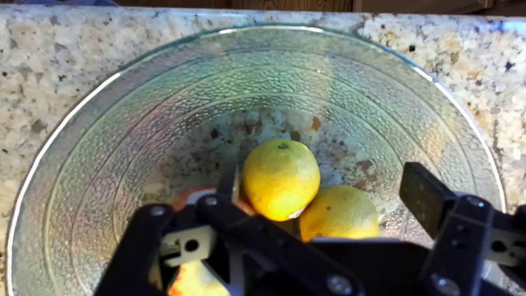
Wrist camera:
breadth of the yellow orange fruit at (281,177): 55 mm.
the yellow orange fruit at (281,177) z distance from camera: 207 mm.
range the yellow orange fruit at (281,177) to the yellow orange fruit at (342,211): 52 mm.
